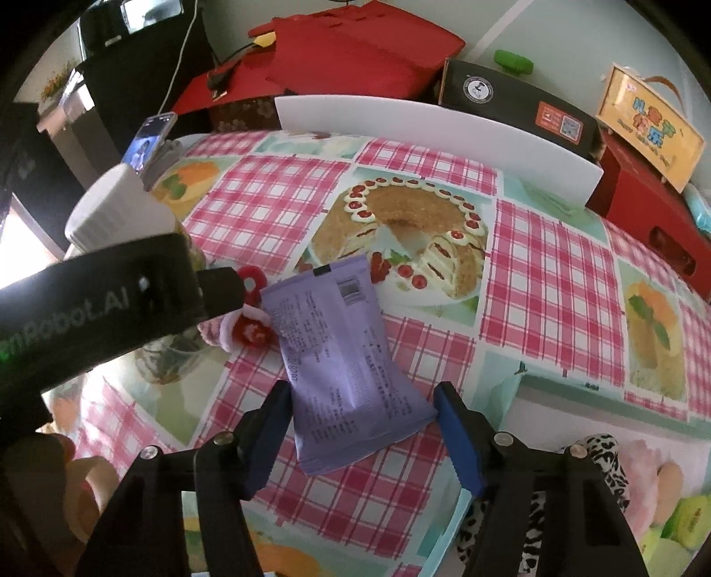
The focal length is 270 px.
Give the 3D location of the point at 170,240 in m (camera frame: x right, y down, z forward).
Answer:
(-0.037, -0.014, 0.042)

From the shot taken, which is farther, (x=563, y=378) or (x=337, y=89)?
(x=337, y=89)

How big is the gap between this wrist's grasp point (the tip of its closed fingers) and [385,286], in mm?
60

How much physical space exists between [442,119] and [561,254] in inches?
7.10

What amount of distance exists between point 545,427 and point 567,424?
0.016 metres

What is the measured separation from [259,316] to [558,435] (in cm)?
17.0

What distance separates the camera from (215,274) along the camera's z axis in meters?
0.095

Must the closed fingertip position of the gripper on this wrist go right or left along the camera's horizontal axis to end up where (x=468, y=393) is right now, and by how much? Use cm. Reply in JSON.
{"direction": "right", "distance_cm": 5.3}

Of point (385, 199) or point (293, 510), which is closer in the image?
point (293, 510)

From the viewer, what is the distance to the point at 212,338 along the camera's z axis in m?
0.126

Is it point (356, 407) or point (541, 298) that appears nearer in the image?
point (356, 407)

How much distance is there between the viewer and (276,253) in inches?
6.86

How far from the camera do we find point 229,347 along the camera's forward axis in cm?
12.5

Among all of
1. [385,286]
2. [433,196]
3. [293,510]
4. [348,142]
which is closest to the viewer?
[293,510]

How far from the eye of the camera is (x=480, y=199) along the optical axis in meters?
0.184

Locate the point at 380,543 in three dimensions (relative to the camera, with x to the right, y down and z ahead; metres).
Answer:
(0.009, 0.108, 0.094)

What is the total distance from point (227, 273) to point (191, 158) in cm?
27.9

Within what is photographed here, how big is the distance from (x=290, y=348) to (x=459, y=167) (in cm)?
20.1

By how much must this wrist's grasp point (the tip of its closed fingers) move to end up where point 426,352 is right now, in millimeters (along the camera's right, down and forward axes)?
(33, -16, 9)

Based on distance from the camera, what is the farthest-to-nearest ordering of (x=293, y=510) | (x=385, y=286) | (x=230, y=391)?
1. (x=385, y=286)
2. (x=230, y=391)
3. (x=293, y=510)

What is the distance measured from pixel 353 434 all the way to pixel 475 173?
0.721 feet

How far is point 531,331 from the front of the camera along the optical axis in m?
0.138

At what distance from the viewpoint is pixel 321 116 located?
0.881 feet

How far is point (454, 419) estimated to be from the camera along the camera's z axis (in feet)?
0.293

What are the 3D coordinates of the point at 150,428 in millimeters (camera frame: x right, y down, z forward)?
(-130, 72, 121)

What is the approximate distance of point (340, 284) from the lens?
0.137m

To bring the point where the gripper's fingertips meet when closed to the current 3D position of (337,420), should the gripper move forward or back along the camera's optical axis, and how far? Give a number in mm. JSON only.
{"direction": "back", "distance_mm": 23}
